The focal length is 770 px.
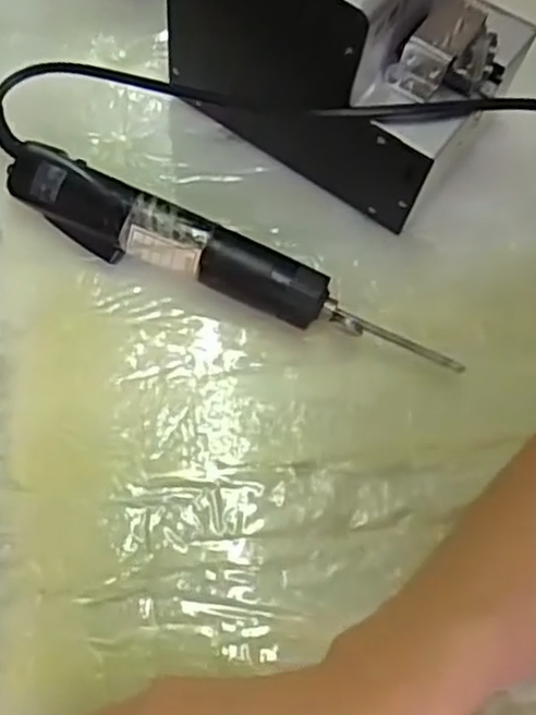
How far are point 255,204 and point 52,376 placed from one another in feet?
0.537

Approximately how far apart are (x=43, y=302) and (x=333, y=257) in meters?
0.175

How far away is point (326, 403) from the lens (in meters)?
0.431

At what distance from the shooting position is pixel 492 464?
0.423 metres

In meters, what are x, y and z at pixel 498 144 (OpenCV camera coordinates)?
(0.150, -0.141, 0.509)

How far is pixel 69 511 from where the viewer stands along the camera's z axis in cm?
39.1

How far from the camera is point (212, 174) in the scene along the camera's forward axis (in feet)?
1.581

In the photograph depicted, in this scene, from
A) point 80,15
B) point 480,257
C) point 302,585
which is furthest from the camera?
point 80,15

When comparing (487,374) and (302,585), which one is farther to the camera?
(487,374)

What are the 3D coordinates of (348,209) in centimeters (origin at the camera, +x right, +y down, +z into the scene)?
(4.9, -9.2, 47.7)

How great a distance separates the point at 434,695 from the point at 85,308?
10.31 inches

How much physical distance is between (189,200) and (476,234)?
0.596 ft

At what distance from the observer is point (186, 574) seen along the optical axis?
390mm

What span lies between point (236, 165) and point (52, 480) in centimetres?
22.6

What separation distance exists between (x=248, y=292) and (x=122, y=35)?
0.757ft

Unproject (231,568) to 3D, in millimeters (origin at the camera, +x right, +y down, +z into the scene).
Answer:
(-19, 103, 393)

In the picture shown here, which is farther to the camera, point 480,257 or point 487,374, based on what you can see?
point 480,257

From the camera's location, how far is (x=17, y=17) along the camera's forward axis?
1.736 feet

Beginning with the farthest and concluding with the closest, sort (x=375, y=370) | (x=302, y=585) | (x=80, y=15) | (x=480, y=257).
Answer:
(x=80, y=15) → (x=480, y=257) → (x=375, y=370) → (x=302, y=585)

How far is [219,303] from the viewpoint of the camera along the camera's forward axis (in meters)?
0.443

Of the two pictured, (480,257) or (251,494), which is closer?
(251,494)

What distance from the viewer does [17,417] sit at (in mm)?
407

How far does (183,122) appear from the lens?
1.632ft
